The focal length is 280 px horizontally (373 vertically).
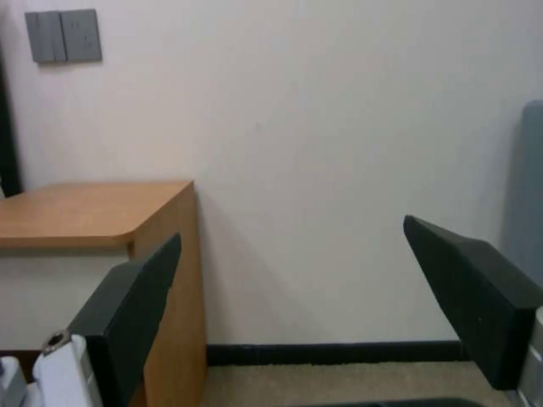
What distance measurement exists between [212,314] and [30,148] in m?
0.610

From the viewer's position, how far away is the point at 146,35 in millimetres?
685

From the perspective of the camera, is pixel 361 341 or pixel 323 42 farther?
pixel 361 341

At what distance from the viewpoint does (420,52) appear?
66.9cm

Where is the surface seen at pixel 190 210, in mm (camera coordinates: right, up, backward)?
(-210, -9, -708)

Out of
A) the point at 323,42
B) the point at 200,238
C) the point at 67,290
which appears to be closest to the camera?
the point at 67,290

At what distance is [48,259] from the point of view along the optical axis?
438 millimetres

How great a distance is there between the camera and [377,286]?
800 mm

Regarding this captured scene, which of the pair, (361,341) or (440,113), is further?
(361,341)

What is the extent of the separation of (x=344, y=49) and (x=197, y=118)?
39.4cm

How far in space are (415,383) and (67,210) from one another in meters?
0.927

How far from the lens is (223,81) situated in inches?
27.60

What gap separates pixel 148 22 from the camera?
679 mm

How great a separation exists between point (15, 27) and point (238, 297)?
780mm

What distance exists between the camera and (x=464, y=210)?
0.745 metres

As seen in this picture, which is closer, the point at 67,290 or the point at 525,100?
the point at 67,290

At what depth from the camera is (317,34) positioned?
0.671 metres

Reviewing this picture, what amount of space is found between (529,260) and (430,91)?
385mm

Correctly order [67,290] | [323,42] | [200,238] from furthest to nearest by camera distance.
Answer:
1. [200,238]
2. [323,42]
3. [67,290]

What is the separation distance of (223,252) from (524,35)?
33.83 inches

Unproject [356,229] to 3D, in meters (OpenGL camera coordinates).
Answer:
(0.234, -0.049, -0.767)

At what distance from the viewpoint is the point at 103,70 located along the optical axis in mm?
704

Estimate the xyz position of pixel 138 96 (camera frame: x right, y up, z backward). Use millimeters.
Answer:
(-348, 215, -714)
